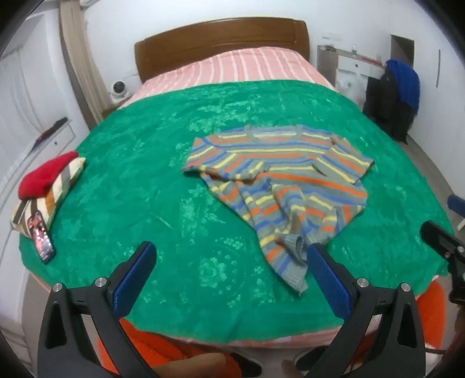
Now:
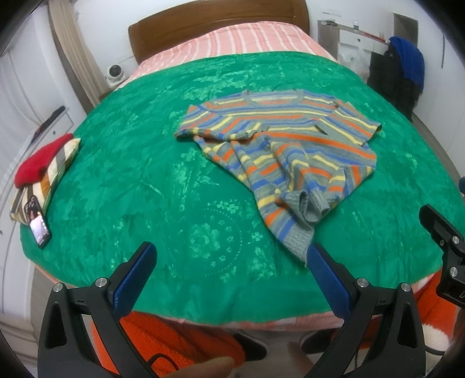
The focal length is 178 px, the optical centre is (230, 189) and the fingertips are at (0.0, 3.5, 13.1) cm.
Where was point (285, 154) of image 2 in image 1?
[285, 198]
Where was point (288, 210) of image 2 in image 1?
[286, 249]
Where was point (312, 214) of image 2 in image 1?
[306, 253]
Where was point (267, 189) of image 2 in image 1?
[268, 229]
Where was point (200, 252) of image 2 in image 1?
[208, 282]
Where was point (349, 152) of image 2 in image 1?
[342, 192]
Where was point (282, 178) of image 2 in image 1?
[281, 218]
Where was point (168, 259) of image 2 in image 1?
[179, 286]
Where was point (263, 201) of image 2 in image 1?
[265, 240]
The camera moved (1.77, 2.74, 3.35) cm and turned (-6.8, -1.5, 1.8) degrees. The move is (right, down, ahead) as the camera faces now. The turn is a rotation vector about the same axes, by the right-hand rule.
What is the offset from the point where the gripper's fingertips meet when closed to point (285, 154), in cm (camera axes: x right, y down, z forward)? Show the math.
Match in image 1: (285, 198)
Lens distortion: too large to triangulate
Depth ≈ 24.4 cm
Right of the camera ≈ 8.0 cm
Down from the camera ≈ -4.9 cm
From the fingertips = (right, down, depth) - fingertips = (8.0, -4.9, 24.4) - (0.0, 3.5, 13.1) = (8.0, -8.4, 11.3) cm
Between the fingers? no
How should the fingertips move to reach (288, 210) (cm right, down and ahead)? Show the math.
Match in image 1: (286, 249)
Lens distortion: too large to triangulate
Depth ≈ 20.1 cm
Right of the camera ≈ 6.9 cm
Down from the camera ≈ 2.6 cm
From the fingertips = (right, down, depth) - fingertips = (6.9, 2.6, 20.1) - (0.0, 3.5, 13.1) = (6.9, -0.9, 7.0) cm
Between the fingers? no
